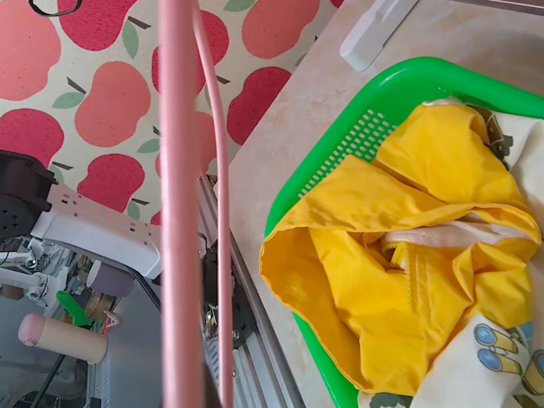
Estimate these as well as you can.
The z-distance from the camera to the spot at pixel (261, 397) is 53.8cm.
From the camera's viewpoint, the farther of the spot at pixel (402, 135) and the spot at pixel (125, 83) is the spot at pixel (125, 83).
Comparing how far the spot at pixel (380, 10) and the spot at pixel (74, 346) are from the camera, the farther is the spot at pixel (74, 346).
